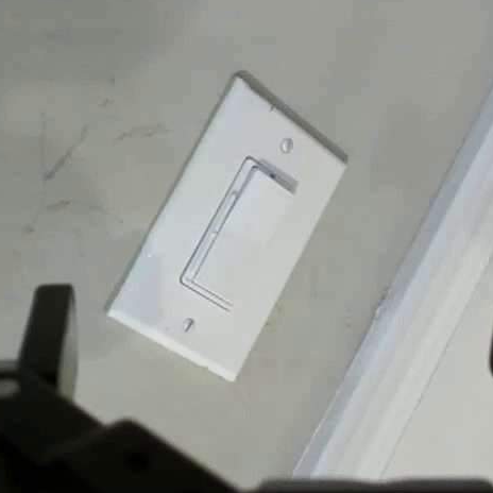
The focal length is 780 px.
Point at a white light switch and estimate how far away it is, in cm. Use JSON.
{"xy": [242, 230], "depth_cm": 36.0}
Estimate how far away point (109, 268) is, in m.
0.341
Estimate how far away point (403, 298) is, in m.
0.413
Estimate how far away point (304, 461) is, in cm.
41.0
